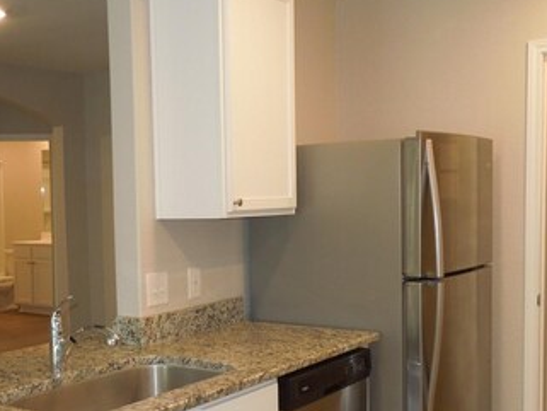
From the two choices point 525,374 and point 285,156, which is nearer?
point 285,156

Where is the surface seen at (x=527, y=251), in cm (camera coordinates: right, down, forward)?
(113, 21, 379)

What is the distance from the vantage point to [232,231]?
3432mm

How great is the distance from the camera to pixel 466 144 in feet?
11.2

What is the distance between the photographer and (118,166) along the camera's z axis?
2.91 m

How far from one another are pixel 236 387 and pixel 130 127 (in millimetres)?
1048

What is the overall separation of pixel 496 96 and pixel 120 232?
192 cm

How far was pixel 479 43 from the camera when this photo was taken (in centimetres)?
390

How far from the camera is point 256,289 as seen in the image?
11.5 feet

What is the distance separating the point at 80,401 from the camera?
2.50m

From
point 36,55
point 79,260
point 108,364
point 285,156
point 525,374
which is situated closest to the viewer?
point 108,364

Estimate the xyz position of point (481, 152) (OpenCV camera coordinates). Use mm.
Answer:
(875, -219, 3591)

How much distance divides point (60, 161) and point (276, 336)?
396 cm

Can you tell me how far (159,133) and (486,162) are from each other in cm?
152

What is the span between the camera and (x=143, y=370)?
8.86 ft

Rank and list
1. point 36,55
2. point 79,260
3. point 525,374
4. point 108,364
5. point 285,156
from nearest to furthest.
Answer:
point 108,364 < point 285,156 < point 525,374 < point 36,55 < point 79,260

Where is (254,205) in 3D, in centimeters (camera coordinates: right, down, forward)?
(-7, 0, 294)

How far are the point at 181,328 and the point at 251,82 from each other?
96cm

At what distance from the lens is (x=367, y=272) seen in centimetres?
321

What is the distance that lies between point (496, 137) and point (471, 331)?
94cm

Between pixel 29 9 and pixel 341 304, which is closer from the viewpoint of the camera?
pixel 341 304

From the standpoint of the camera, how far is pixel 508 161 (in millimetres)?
3848
